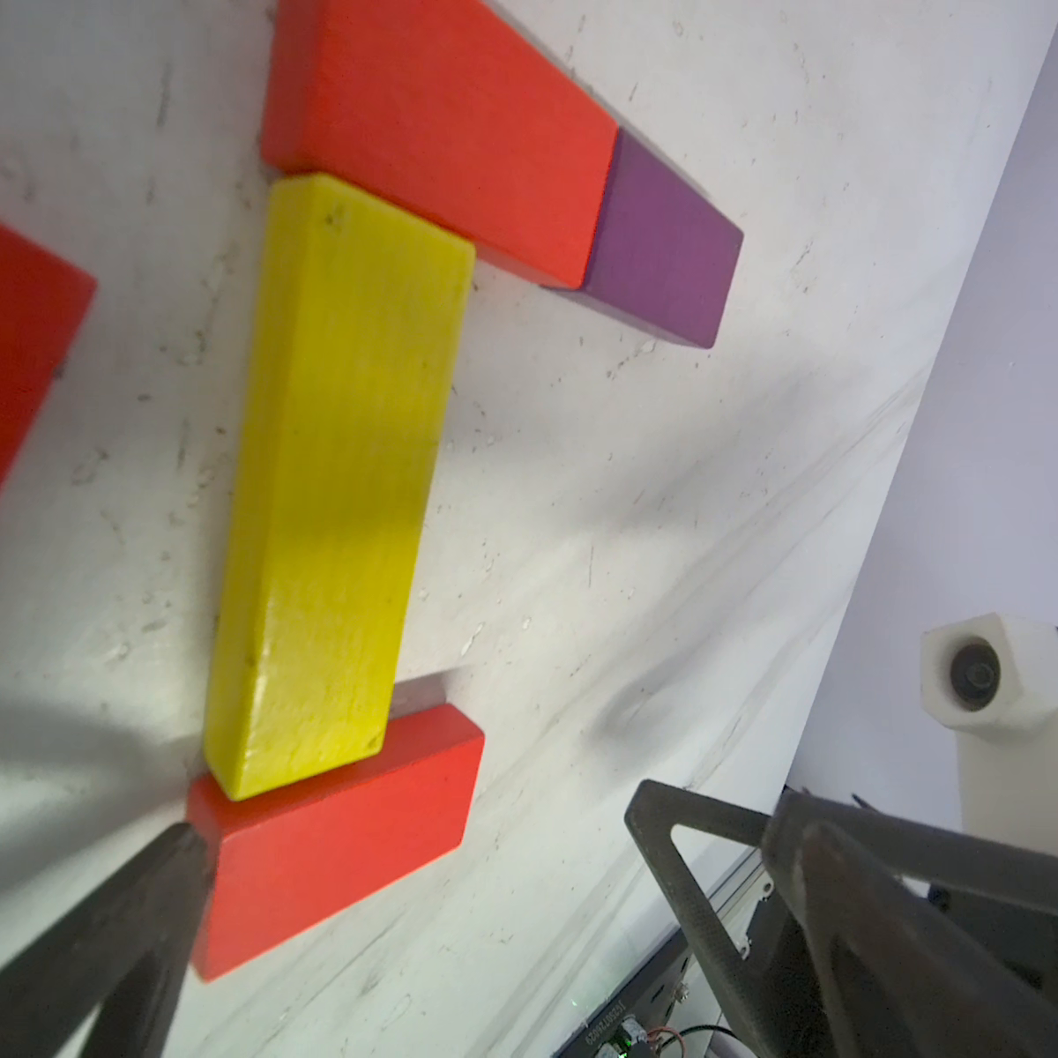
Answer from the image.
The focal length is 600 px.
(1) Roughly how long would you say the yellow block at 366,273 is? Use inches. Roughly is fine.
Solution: 3 inches
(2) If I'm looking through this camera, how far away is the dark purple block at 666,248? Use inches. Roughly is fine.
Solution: 5 inches
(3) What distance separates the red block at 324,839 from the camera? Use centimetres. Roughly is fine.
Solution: 11 centimetres
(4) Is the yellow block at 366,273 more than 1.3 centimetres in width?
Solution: yes
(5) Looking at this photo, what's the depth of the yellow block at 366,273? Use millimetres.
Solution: 85 millimetres
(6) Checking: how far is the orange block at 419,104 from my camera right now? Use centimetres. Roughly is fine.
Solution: 8 centimetres
